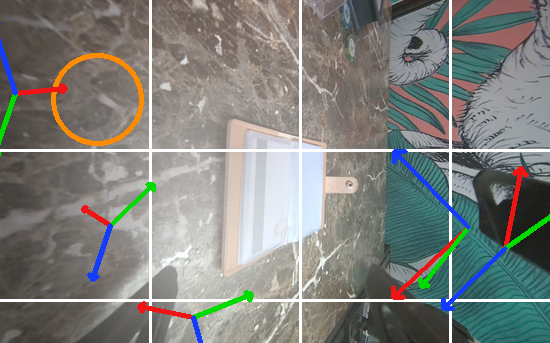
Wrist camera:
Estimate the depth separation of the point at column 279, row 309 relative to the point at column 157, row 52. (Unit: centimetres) 8.8 cm
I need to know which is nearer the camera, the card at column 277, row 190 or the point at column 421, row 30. The card at column 277, row 190
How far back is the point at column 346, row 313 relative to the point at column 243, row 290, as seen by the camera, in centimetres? 18.6 cm
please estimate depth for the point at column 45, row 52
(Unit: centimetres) 7.7 cm
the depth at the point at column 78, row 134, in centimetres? 8.4 cm
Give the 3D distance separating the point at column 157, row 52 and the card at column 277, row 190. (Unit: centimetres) 12.4 cm
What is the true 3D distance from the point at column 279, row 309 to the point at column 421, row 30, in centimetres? 81.2 cm
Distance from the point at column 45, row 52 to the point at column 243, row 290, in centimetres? 17.5 cm
